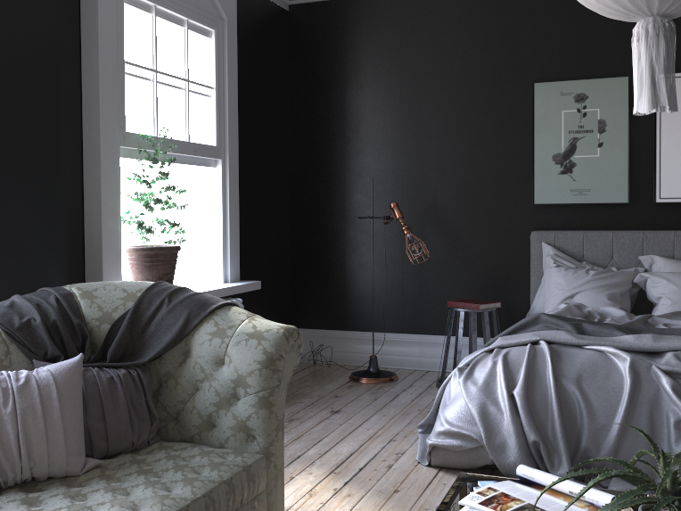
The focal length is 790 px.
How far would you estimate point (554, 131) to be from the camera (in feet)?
22.7

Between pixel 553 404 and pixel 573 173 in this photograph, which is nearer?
pixel 553 404

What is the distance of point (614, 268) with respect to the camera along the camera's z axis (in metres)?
6.59

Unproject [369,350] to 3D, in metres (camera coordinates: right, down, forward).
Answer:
(0.27, 0.91, 7.60)

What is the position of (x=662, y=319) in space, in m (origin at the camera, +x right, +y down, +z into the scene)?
(2.19, 0.44, 5.53)

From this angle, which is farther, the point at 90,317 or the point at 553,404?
the point at 553,404

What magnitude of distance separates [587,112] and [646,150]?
570 millimetres

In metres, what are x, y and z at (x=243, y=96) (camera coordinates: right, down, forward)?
(-0.84, -1.38, 6.83)

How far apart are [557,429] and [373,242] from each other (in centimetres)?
362

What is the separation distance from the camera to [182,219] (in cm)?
649

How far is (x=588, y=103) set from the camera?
22.3 feet

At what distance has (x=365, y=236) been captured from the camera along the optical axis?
7.58 m

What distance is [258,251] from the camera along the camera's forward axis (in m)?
7.14

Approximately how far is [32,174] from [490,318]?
171 inches

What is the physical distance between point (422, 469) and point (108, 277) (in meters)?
2.20

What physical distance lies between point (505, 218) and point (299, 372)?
2.34 meters

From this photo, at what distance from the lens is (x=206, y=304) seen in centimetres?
371

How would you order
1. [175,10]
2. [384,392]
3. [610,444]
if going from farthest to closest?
[384,392]
[175,10]
[610,444]

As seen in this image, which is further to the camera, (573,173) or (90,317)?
(573,173)

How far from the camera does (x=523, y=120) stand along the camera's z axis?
704cm

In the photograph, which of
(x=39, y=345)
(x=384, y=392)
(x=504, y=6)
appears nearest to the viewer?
(x=39, y=345)

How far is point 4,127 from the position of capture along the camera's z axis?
13.6 feet

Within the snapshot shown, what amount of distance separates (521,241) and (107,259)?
3811 mm
